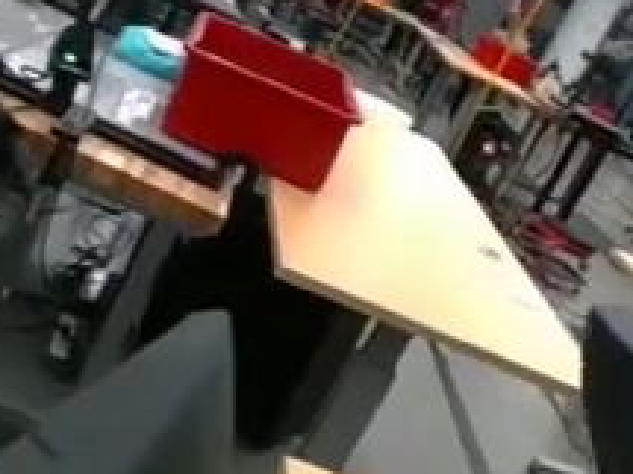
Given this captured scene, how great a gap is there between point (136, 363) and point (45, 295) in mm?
2844

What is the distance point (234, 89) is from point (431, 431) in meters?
1.99

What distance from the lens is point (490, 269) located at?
2.52 m

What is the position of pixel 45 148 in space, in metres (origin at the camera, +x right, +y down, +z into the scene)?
(-0.564, -0.185, 1.978)

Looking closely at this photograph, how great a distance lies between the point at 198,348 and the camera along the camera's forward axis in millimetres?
94

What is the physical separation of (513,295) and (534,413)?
6.885 feet

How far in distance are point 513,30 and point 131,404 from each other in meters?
5.90

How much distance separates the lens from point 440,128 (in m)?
5.72

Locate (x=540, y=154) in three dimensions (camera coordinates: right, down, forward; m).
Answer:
(1.334, -0.495, 5.696)

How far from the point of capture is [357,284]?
1.97 meters

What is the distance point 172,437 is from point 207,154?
85.09 inches

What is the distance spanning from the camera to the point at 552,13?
5.70m

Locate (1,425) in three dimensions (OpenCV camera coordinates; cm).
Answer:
(-72.7, 43.3, 220.5)

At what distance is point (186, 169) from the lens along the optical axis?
2131 millimetres

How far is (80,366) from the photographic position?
2.50 metres

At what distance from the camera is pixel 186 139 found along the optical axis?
224.1 centimetres

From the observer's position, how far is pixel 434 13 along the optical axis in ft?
18.71
